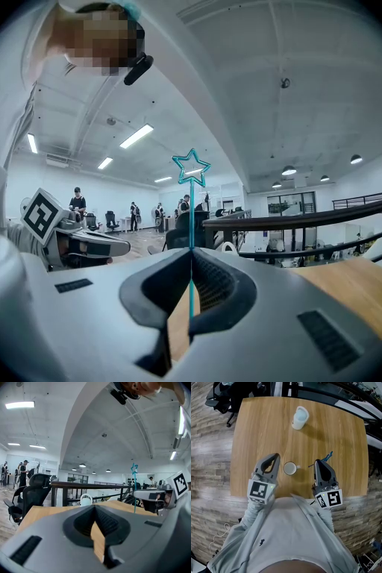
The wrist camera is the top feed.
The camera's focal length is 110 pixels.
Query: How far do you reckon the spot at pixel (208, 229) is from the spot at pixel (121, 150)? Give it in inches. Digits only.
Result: 185.4
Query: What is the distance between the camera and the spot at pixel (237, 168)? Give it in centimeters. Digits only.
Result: 282.0
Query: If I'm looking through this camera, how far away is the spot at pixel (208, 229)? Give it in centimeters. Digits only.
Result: 79.5
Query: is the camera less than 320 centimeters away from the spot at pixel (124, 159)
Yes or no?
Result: No
